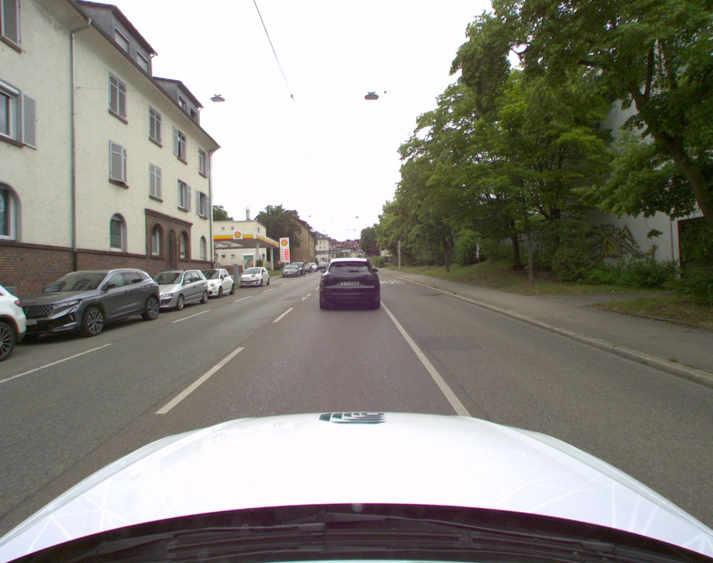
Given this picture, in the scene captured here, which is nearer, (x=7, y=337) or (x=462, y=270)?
(x=7, y=337)

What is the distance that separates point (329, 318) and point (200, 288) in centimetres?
852

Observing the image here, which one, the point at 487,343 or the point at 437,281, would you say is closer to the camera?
the point at 487,343

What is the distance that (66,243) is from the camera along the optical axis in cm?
1456

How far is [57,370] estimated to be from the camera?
634cm

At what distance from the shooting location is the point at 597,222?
20.2 meters

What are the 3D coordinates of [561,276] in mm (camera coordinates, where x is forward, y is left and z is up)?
(17606, -8891, 252)

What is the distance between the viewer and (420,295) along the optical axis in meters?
17.3

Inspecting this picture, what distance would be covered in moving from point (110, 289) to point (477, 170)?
48.5ft

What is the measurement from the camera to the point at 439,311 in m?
12.0

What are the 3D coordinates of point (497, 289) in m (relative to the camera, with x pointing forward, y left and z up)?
(17.54, -6.08, -0.31)

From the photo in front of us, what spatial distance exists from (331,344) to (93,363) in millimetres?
3991

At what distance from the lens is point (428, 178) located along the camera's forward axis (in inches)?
843

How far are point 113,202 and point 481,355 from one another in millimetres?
17581

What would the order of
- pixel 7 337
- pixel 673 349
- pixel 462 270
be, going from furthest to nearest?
pixel 462 270 > pixel 7 337 > pixel 673 349

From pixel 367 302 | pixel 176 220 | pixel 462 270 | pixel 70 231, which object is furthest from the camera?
pixel 462 270

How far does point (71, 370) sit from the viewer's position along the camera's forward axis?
6196 mm

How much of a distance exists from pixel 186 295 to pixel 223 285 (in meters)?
5.44

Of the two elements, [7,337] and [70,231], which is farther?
[70,231]

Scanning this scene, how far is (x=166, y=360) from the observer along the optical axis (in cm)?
665

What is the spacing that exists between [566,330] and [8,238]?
15869mm

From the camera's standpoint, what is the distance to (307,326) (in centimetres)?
960

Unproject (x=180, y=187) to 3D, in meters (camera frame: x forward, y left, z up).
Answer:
(25.41, 11.48, 6.03)
